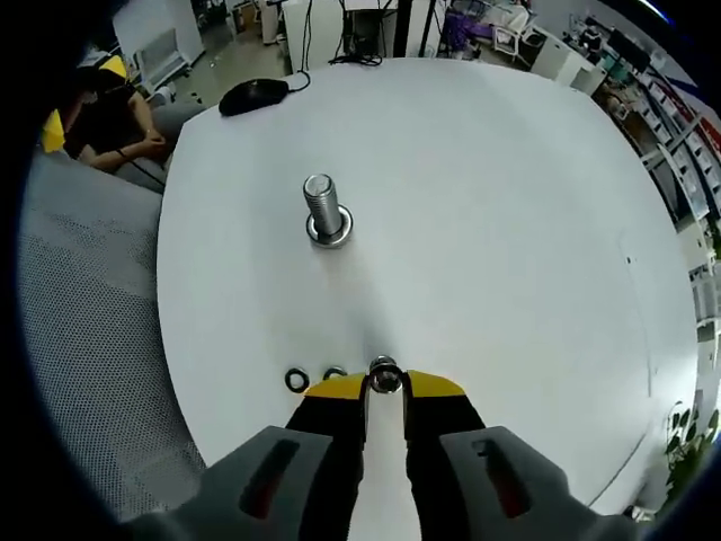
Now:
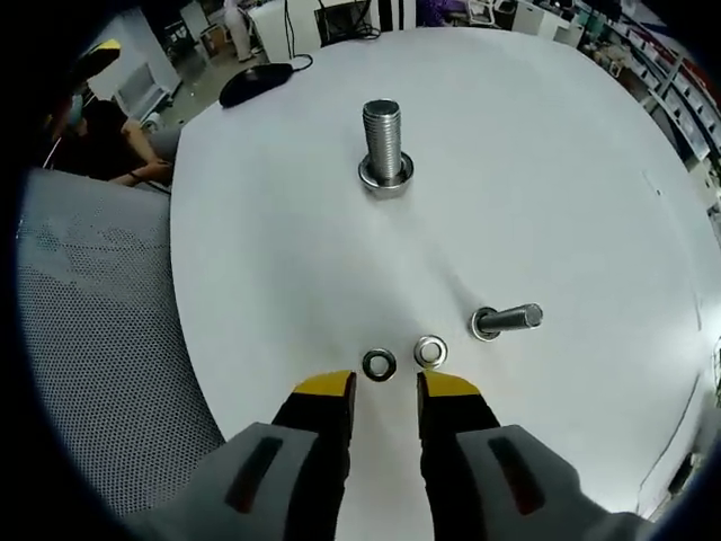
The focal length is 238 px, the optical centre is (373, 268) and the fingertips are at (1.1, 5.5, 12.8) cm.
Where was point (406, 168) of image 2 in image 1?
[345, 226]
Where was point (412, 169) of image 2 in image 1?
[354, 228]
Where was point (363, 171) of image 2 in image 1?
[310, 224]
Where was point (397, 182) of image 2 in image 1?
[335, 238]
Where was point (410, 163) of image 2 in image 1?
[350, 222]
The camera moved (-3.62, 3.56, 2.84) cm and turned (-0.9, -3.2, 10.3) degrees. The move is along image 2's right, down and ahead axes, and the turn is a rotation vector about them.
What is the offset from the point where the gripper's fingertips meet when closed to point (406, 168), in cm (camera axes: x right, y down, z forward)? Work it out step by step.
Match in image 1: (345, 226)
Lens distortion: too large to triangulate
Estimated depth ≈ 14.6 cm
Right of the camera ≈ 2.1 cm
Down from the camera ≈ -6.6 cm
Offset = (right, down, depth) - fingertips = (2.1, -6.6, 14.6) - (1.1, 5.5, 12.8) = (1.0, -12.1, 1.8) cm
Between the fingers? no
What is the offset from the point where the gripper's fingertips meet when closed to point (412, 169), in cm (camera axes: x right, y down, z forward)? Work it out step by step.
Match in image 1: (354, 228)
Lens distortion: too large to triangulate
Estimated depth ≈ 14.8 cm
Right of the camera ≈ 2.6 cm
Down from the camera ≈ -6.6 cm
Offset = (right, down, depth) - fingertips = (2.6, -6.6, 14.8) - (1.1, 5.5, 12.8) = (1.5, -12.1, 2.0) cm
Between the fingers? no
